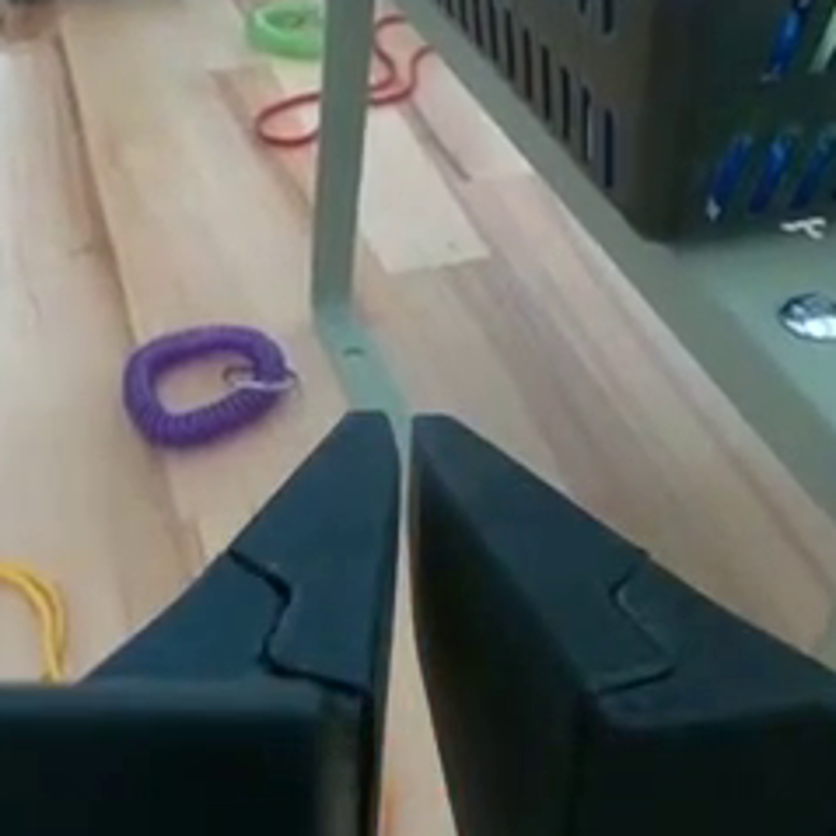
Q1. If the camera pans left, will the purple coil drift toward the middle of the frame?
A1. yes

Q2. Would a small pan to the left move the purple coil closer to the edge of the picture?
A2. no

